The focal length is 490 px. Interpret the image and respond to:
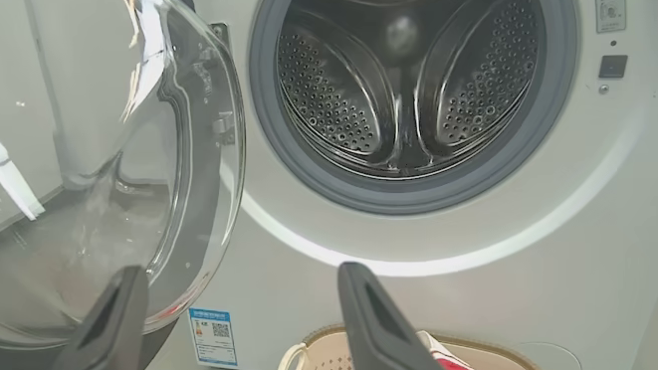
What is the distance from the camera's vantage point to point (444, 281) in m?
0.632

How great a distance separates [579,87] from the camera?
0.552 meters

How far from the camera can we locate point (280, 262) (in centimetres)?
65.5

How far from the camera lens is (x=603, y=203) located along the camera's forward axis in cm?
57.0

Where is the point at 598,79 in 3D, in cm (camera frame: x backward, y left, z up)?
(-54.6, -26.5, 10.4)

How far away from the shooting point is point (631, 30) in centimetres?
52.3

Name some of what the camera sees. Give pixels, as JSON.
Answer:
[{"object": "drum", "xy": [405, 52]}]

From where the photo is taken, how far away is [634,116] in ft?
1.791

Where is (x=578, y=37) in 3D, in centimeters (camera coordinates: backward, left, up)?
(-53.9, -24.2, 14.4)

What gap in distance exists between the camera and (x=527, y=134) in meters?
0.572

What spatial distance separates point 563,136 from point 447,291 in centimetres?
22.0

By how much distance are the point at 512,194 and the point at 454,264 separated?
0.343ft

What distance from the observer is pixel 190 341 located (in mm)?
746

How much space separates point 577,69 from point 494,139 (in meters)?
0.101

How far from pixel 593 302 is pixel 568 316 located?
0.032m
